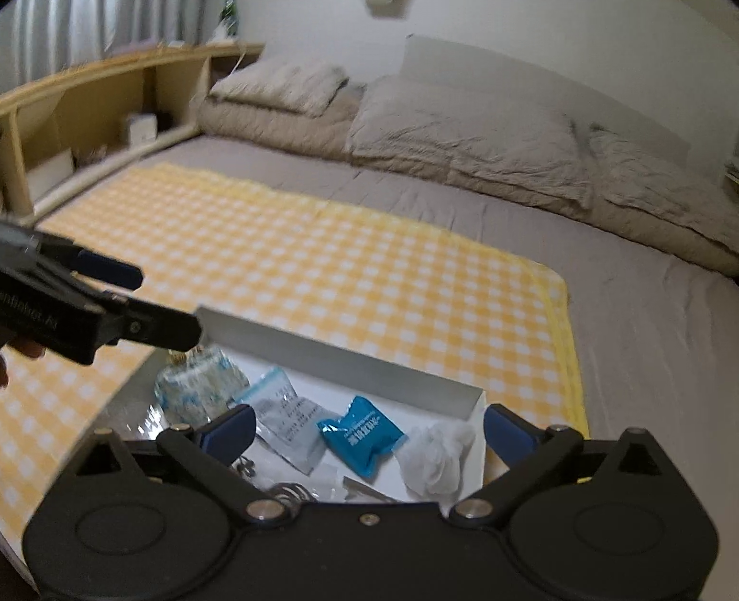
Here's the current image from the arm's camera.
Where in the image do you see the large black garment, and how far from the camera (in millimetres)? large black garment not found
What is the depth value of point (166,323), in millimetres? 145 mm
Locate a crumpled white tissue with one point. (437,456)
